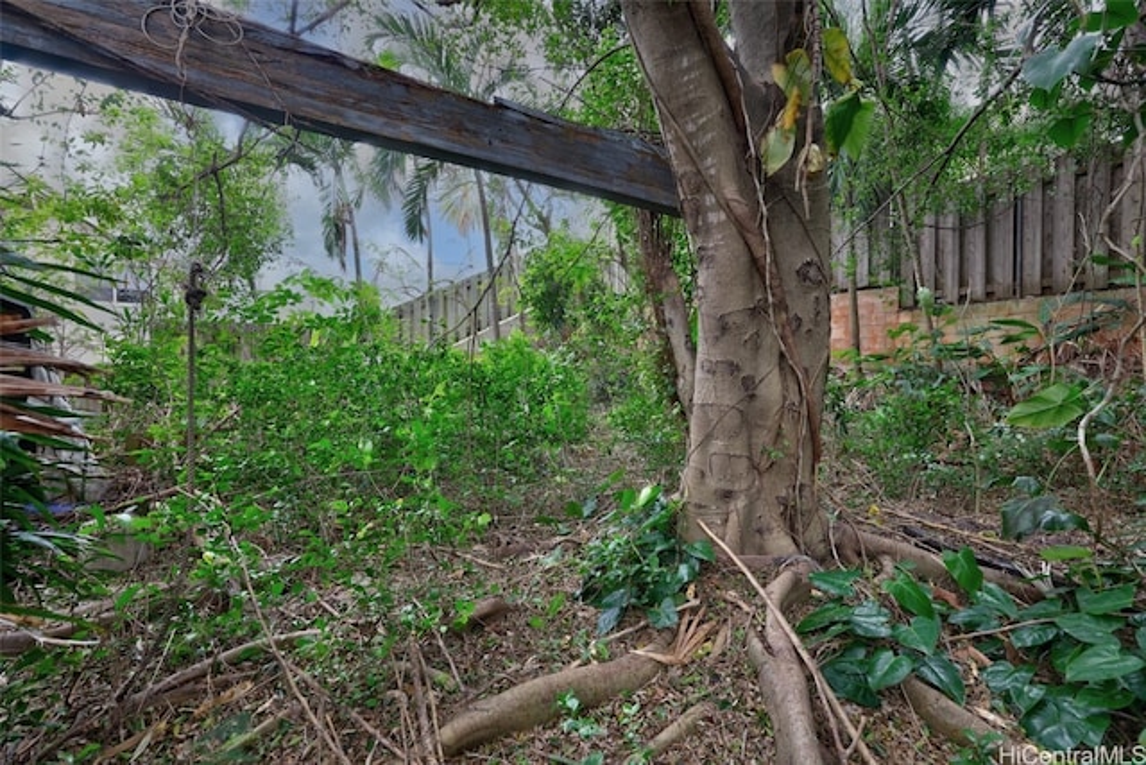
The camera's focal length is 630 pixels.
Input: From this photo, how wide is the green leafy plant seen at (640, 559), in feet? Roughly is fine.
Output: Around 2 ft, I'd say.
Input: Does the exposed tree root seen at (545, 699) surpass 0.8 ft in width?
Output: No
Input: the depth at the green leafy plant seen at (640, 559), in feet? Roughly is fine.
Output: Depth: 8 ft.
